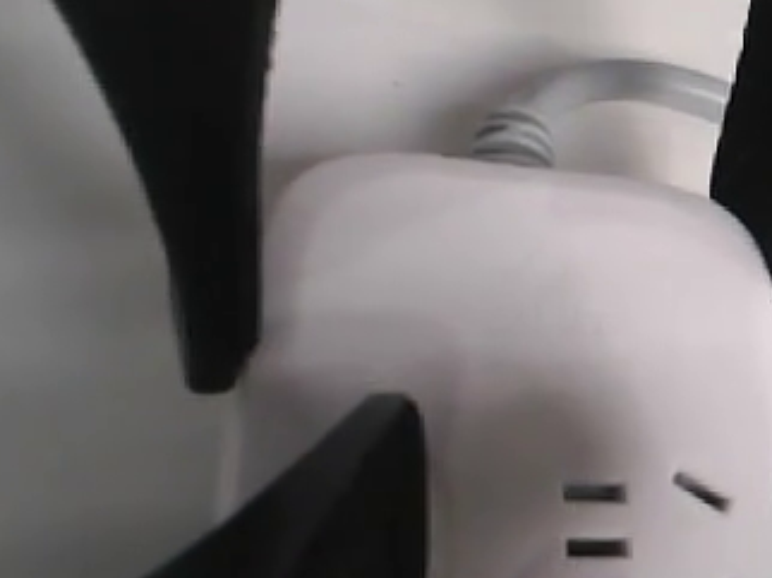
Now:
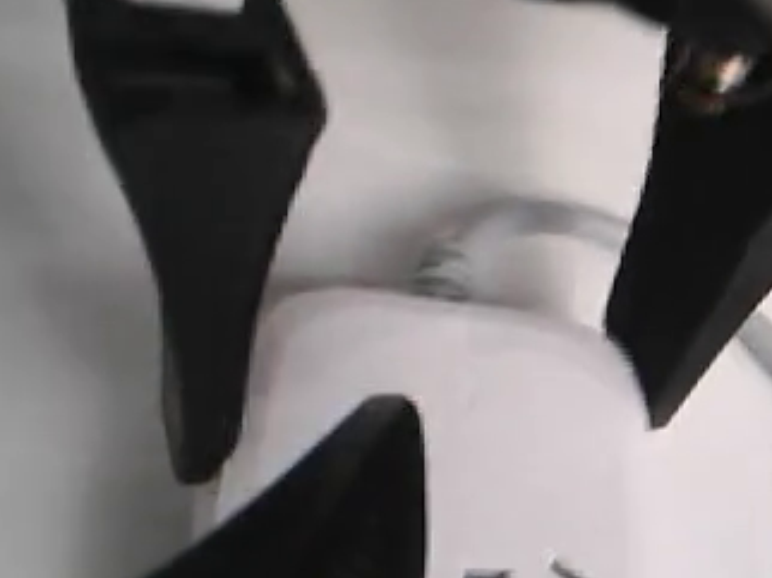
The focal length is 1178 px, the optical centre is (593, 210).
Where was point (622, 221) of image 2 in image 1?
[726, 77]
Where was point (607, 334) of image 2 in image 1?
[719, 203]
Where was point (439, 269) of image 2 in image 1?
[506, 134]
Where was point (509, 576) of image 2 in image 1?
[623, 493]
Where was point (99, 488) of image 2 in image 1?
[115, 416]
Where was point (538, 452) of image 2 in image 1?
[645, 341]
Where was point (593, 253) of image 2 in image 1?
[693, 122]
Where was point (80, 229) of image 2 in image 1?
[75, 114]
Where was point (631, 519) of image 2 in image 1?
[769, 418]
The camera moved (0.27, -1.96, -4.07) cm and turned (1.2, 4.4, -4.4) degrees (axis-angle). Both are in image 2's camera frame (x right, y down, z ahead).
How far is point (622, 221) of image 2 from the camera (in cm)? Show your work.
Match in image 1: (726, 77)
Lens distortion: small
Without the rotation = (726, 77) rotated by (-1.2, -4.4, 4.4) degrees = (644, 110)
Disparity in y = 110 - 221 = -111 px
Pixels from centre = 110 - 210 = -100 px
Depth = (focal length * move down - pixels from centre * move ahead) / disparity = (1178 * (-1.96) - (-100) * (-4.07)) / (-111) = (-2308.88 - 407) / (-111) = -2715.88 / (-111) = 24.5 cm
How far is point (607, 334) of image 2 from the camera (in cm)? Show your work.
Match in image 1: (719, 203)
Lens distortion: small
Without the rotation = (719, 203) rotated by (-1.2, -4.4, 4.4) degrees = (627, 234)
Disparity in y = 234 - 334 = -100 px
Pixels from centre = 234 - 210 = 24 px
Depth = (focal length * move down - pixels from centre * move ahead) / disparity = (1178 * (-1.96) - 24 * (-4.07)) / (-100) = (-2308.88 - (-97.68)) / (-100) = -2211.2 / (-100) = 22.1 cm
